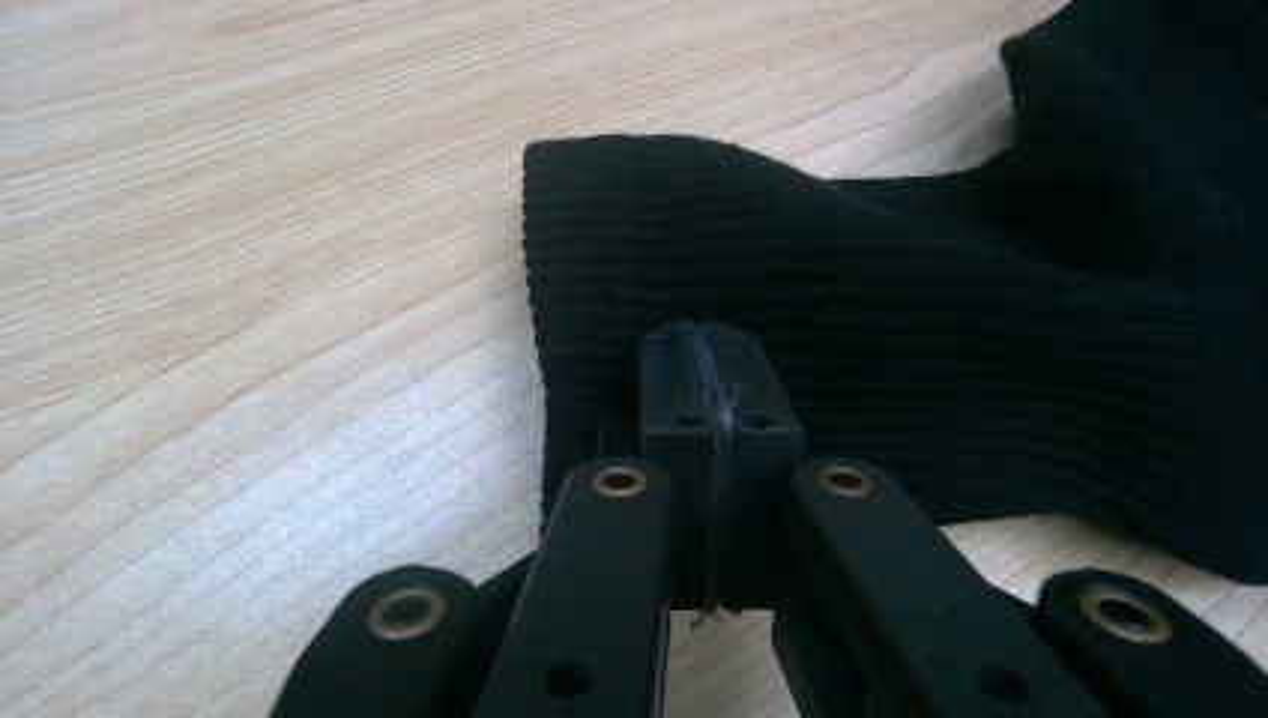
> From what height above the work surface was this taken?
approx. 4 inches
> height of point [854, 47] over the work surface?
approx. 0 inches
